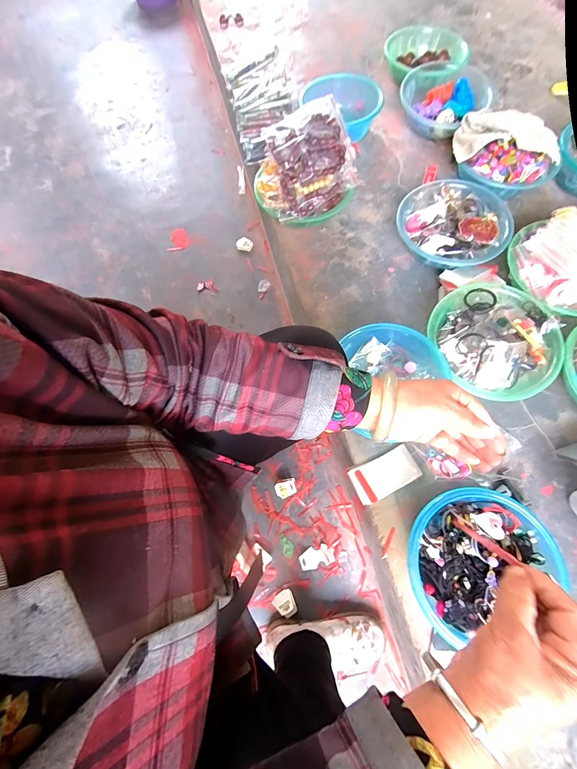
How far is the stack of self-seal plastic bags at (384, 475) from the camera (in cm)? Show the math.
Endpoints: (355, 490), (415, 460)
Real size ≈ 12.5 cm
Apparent size = √((415 - 355)² + (490 - 460)²) = 67 px
Focal length ≈ 310 px
Depth = focal length · real size / apparent size = 310 · 12.5 / 67 = 57.8 cm
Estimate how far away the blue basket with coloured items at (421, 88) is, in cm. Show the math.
Endpoints: (399, 97), (493, 97)
Real size ≈ 25.4 cm
Apparent size = 493 - 399 = 94 px
Depth = focal length · real size / apparent size = 310 · 25.4 / 94 = 83.8 cm
